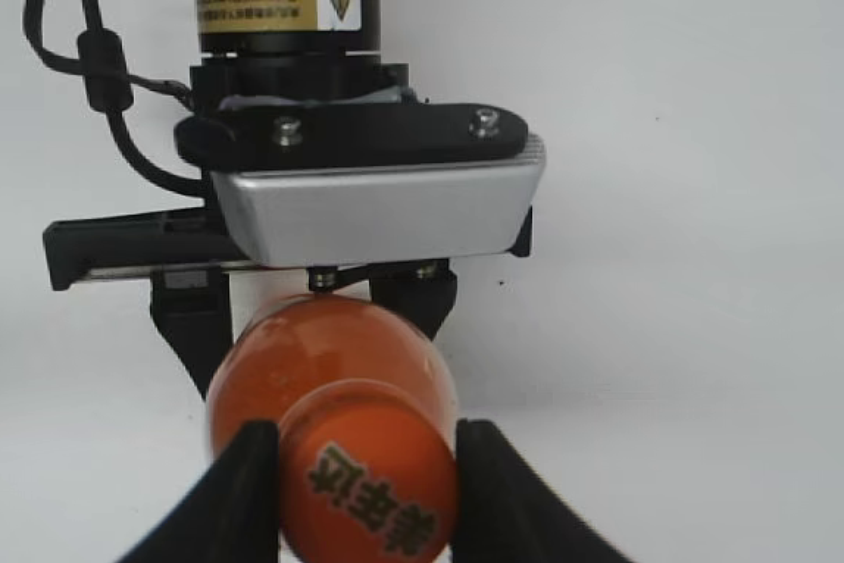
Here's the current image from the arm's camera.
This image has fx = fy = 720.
Query: How much space is there between your fingertips and the cap at pixel (366, 504)?
Result: 0.013 metres
